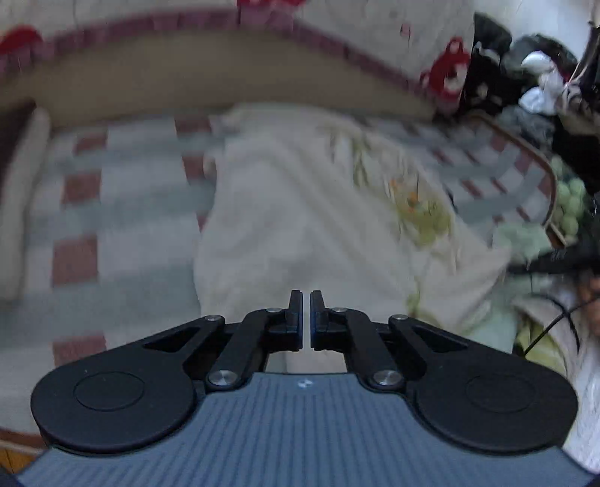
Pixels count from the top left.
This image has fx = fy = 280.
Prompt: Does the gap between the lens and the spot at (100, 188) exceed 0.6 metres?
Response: no

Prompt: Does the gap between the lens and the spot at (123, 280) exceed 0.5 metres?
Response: no

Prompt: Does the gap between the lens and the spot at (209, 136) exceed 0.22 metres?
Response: yes

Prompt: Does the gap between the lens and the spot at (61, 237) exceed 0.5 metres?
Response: no

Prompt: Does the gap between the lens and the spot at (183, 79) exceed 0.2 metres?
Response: yes

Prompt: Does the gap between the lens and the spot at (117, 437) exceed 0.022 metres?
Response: yes

